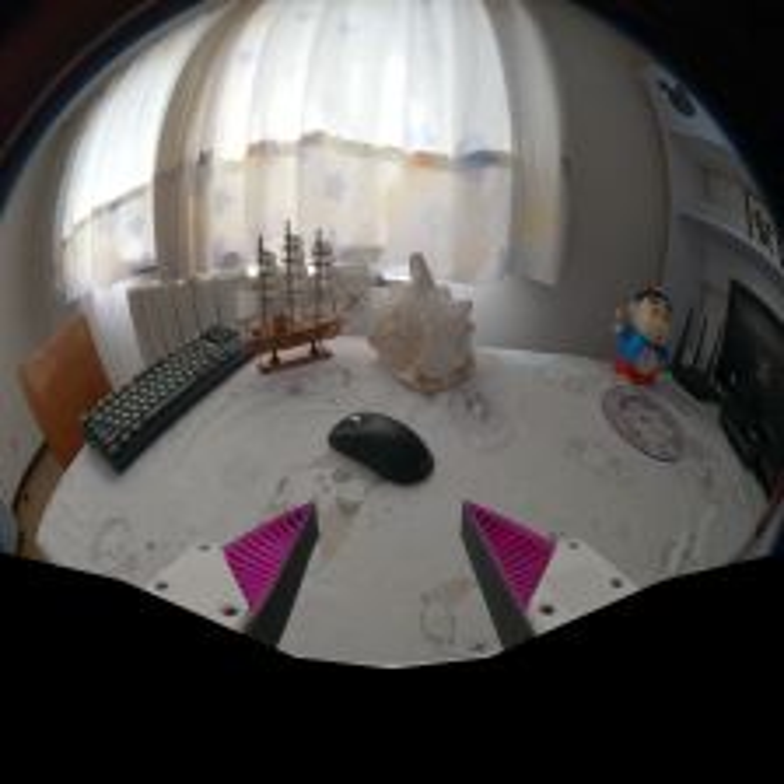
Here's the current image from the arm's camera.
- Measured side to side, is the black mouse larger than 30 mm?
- Yes.
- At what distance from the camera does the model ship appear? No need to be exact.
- 441 mm.
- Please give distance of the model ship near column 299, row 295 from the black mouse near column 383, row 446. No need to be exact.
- 273 mm.
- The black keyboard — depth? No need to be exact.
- 347 mm.
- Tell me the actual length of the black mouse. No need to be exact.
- 116 mm.
